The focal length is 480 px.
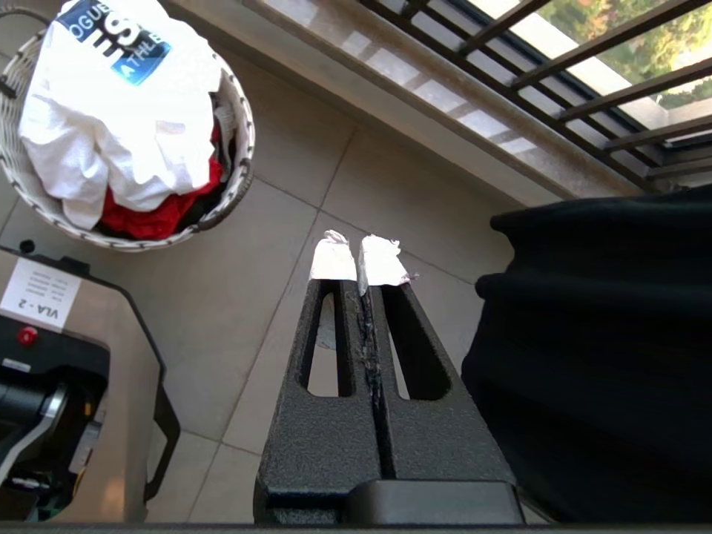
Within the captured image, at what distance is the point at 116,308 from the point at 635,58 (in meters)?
0.948

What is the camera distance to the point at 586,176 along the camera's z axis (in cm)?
106.9

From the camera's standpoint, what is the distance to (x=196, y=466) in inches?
43.24

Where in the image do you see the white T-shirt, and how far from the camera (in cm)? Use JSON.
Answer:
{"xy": [118, 111], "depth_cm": 61.1}

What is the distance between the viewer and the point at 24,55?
0.637 m

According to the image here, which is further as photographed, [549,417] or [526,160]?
[526,160]

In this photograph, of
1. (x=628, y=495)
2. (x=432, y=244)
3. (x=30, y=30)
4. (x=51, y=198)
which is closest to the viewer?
(x=628, y=495)

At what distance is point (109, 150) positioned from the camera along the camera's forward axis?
2.015 ft

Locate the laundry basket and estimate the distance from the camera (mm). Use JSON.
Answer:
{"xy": [12, 179], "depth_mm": 635}

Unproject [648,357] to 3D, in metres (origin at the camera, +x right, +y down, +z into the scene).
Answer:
(0.259, 0.080, 0.447)

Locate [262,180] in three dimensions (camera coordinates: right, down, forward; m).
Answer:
(-0.216, -0.200, 1.099)

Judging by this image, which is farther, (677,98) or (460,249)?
(460,249)

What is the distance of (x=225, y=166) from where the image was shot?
30.43 inches

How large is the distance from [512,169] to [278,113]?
55.6cm

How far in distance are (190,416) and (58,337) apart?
0.413 m

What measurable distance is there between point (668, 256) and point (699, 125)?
1.929 feet

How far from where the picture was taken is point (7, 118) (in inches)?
25.32

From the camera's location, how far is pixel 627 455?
0.440 metres

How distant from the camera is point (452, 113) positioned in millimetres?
947
